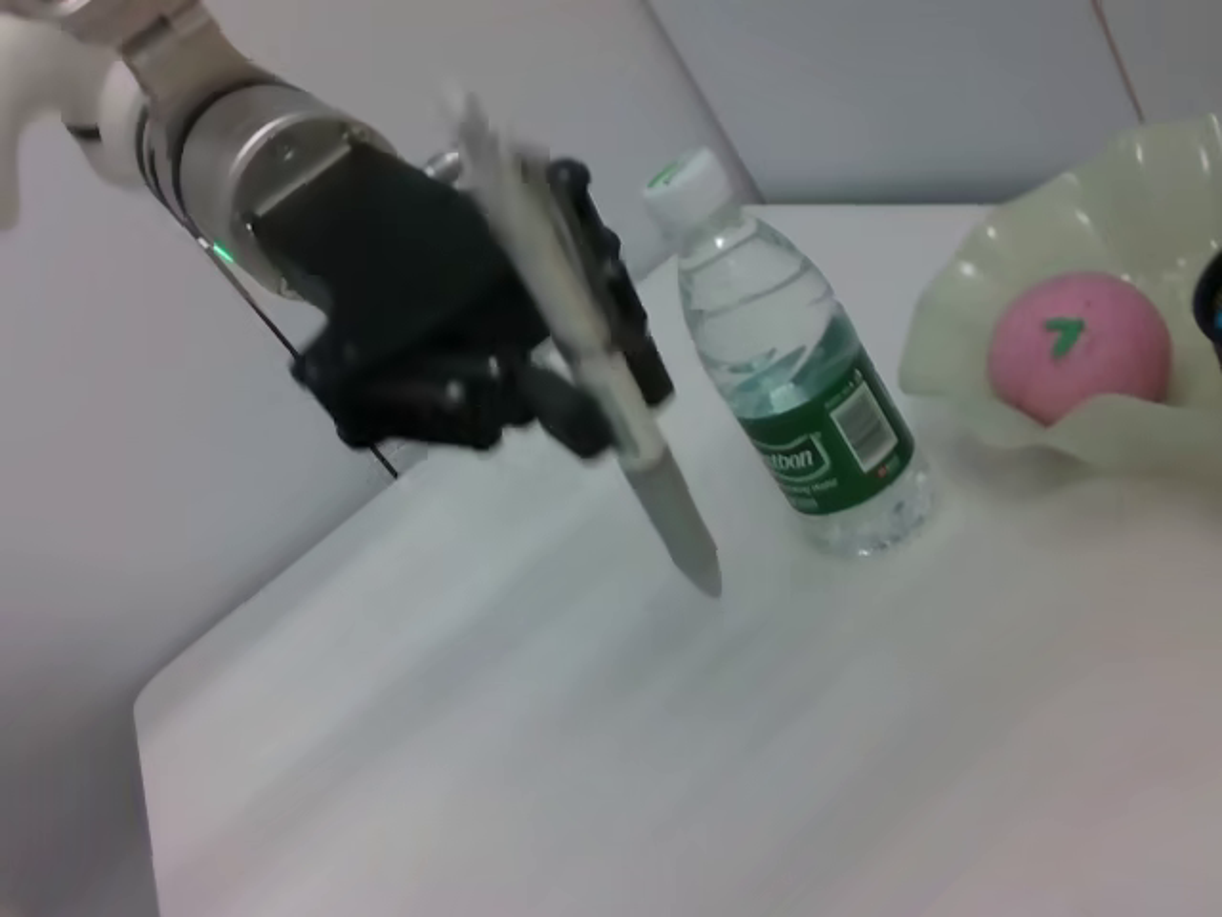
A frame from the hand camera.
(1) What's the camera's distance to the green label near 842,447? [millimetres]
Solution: ~458 mm.
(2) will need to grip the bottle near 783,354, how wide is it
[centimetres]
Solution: ~5.7 cm.
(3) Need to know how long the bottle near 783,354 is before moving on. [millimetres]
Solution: ~181 mm.
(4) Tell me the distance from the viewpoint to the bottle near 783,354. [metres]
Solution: ~0.440 m.
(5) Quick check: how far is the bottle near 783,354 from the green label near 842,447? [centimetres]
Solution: ~4.7 cm.
